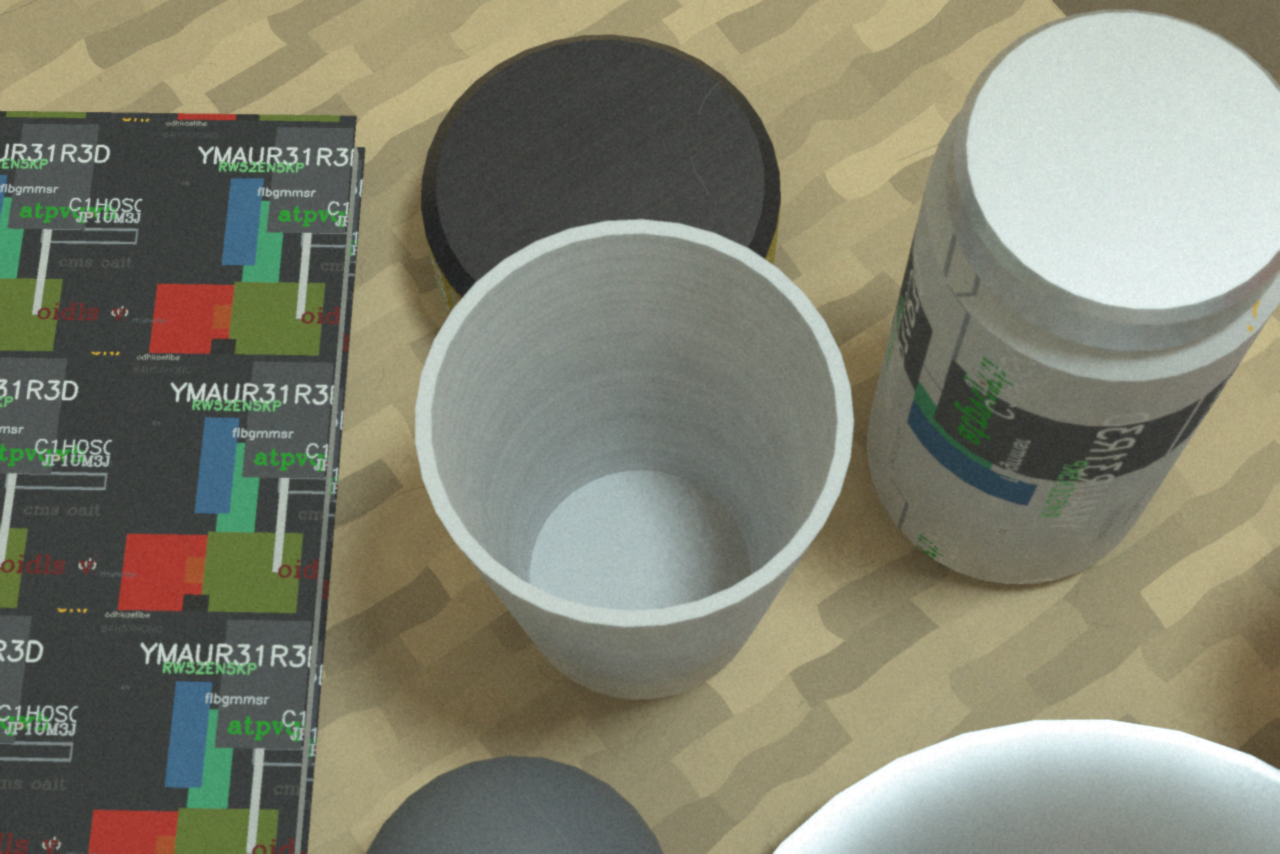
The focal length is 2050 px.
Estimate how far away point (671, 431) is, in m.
0.47
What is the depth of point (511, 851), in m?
0.39
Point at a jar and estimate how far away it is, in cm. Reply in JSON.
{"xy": [1076, 290], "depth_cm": 34.5}
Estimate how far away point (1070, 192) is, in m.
0.35
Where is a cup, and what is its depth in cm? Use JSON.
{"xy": [635, 446], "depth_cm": 47.5}
